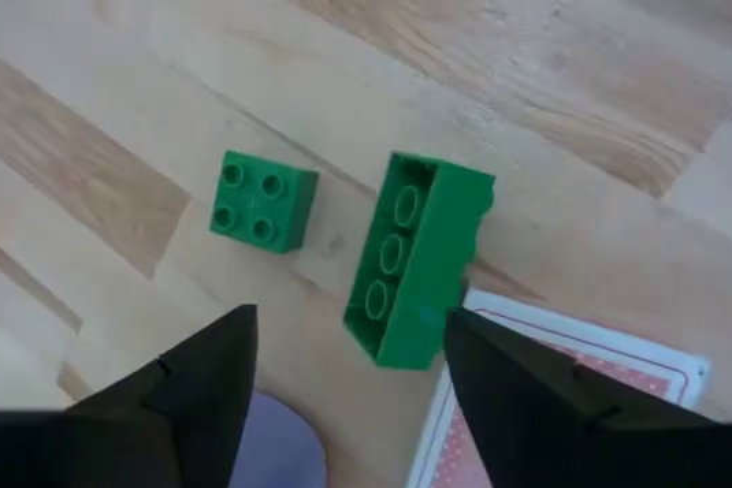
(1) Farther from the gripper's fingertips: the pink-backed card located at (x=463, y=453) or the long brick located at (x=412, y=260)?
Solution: pink-backed card
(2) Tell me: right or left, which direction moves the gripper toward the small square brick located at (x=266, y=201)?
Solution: left
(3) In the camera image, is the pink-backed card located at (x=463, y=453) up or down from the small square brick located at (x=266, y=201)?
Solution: down
